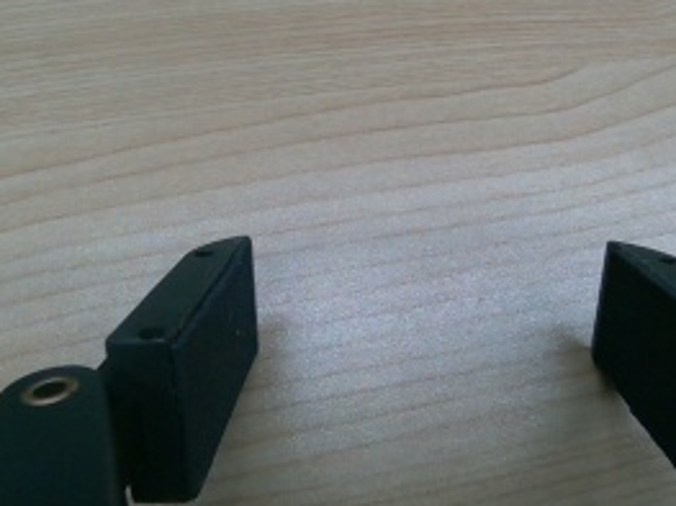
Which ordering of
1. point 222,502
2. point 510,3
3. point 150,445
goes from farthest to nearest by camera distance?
point 510,3 → point 222,502 → point 150,445

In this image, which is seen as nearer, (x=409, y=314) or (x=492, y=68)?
(x=409, y=314)

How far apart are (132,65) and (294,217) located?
0.220 ft

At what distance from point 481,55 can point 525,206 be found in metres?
0.049

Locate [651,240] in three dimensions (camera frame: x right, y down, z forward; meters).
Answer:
(0.071, -0.003, 0.122)

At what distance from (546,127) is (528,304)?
0.163 ft

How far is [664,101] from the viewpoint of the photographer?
140 mm

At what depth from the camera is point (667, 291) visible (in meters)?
0.071

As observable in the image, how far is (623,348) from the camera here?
3.27 inches

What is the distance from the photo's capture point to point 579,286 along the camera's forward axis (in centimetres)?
11.8

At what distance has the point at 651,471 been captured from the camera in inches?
3.93

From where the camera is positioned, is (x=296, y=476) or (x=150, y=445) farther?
(x=296, y=476)

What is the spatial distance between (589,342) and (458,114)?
6.5 cm

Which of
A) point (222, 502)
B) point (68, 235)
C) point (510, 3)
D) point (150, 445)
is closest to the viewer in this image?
point (150, 445)

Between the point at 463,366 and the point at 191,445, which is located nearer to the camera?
the point at 191,445

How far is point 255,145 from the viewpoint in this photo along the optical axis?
0.458 feet

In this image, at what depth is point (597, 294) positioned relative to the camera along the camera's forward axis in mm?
115

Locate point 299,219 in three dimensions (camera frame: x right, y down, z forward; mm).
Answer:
(-9, -8, 129)

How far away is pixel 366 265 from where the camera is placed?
0.403ft

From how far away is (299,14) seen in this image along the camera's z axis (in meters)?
0.161

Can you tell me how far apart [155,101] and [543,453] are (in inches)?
4.88

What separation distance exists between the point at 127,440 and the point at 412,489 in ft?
0.176

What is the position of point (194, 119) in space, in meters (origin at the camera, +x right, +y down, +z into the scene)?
(-0.036, -0.034, 0.144)
